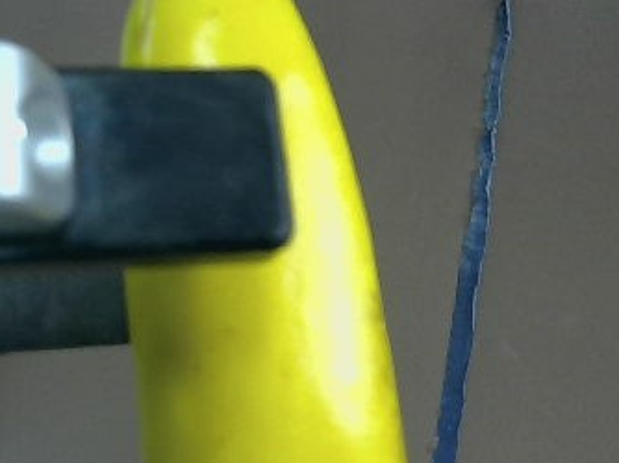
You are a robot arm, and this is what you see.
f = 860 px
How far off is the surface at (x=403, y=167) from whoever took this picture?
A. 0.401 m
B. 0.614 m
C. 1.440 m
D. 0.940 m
A.
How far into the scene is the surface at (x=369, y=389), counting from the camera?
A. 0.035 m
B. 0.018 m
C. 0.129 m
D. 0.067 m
C.
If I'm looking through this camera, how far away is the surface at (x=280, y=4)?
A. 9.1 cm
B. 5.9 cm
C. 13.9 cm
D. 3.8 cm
C.
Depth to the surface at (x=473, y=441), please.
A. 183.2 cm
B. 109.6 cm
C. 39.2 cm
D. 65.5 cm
C.
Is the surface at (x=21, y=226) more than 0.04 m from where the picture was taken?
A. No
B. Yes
B.
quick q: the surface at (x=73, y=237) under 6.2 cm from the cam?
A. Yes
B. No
B.
